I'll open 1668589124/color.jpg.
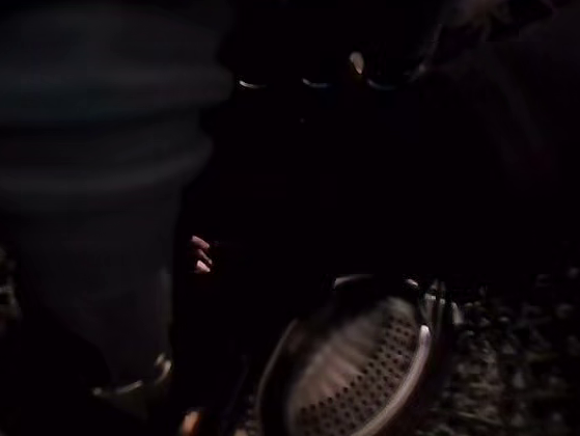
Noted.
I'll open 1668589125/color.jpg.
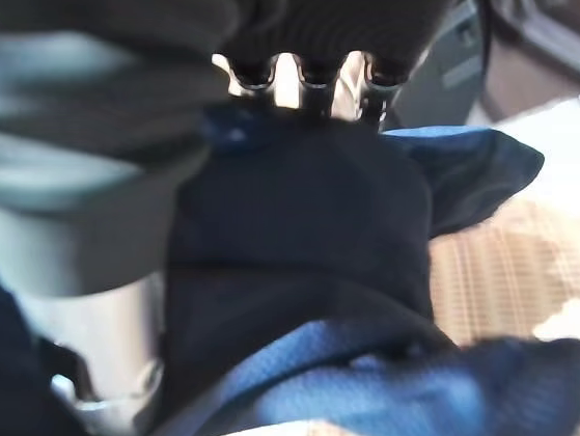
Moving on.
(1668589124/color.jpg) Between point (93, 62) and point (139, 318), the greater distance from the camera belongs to point (139, 318).
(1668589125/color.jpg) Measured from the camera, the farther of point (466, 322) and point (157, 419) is point (466, 322).
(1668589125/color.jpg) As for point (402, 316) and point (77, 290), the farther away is point (402, 316).
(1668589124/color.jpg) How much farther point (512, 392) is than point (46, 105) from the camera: 2 in.
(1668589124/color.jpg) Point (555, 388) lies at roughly 4 in from the camera.
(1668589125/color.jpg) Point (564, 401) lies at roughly 3 in from the camera.
